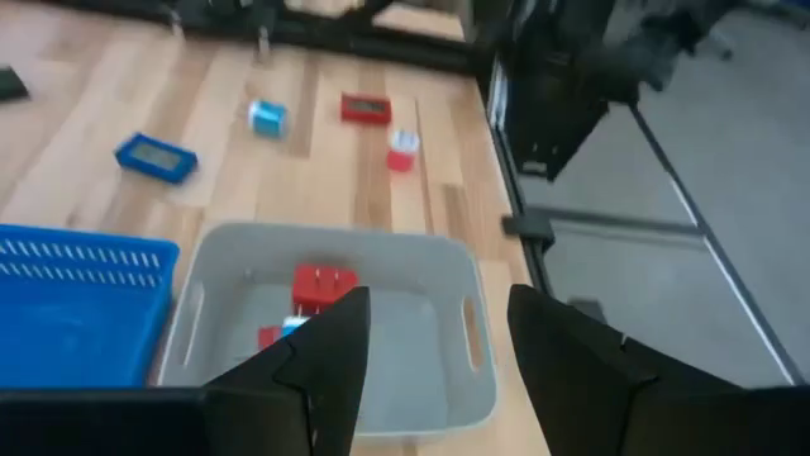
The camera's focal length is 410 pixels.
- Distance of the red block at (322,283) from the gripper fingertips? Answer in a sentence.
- The separation between the fingertips and the red block at (322,283) measures 20.3 centimetres.
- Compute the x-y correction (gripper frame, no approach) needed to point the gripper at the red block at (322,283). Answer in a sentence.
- The in-plane displacement from the gripper axis to the red block at (322,283) amounts to 7.3 centimetres left and 8.1 centimetres down.
